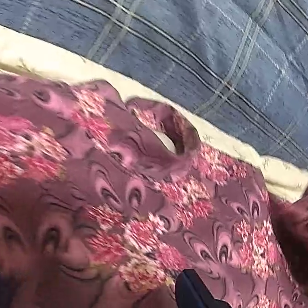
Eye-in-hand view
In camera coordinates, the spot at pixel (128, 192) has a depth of 18.8 cm.
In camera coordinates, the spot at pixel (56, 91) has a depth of 18.6 cm.
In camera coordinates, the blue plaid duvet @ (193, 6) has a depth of 25.1 cm.
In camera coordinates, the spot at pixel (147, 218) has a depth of 18.4 cm.
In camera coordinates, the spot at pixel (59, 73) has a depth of 22.3 cm.
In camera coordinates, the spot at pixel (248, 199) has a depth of 27.5 cm.
